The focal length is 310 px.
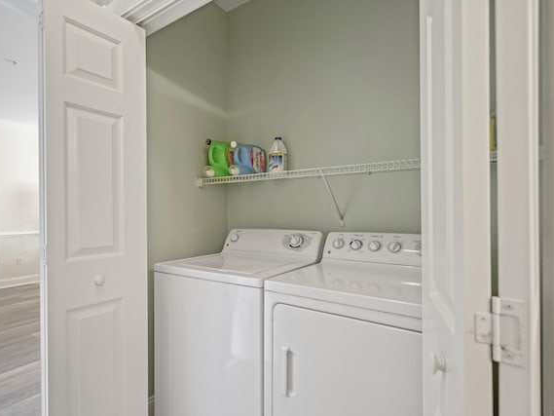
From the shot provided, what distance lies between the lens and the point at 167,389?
1.68 m

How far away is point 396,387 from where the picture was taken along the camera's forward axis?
103 centimetres

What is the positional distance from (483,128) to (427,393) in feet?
2.35

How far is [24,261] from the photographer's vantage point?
5.13m

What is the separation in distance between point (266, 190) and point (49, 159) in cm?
131

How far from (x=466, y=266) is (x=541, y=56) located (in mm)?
374

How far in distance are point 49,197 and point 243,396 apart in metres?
1.19

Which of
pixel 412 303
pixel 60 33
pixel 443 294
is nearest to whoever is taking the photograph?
pixel 443 294

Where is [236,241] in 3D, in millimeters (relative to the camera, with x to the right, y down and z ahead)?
(-290, 233, 2151)

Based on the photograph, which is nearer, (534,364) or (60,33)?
(534,364)

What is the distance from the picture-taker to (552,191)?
0.51 meters

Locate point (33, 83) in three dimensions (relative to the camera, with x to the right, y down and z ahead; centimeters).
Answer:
(-295, -151, 362)

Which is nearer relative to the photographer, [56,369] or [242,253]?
[56,369]

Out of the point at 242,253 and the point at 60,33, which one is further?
the point at 242,253

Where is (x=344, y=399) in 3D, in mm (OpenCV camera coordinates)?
(245, 704, 1133)

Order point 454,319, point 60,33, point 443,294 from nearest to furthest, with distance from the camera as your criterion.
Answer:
point 454,319, point 443,294, point 60,33

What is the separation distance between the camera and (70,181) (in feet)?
4.19

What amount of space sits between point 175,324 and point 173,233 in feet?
1.85

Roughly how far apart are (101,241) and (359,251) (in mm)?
1298

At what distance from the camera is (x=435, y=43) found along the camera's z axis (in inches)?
30.4

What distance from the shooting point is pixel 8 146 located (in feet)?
16.6

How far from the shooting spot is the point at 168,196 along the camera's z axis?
191 centimetres

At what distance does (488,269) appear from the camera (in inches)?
20.9
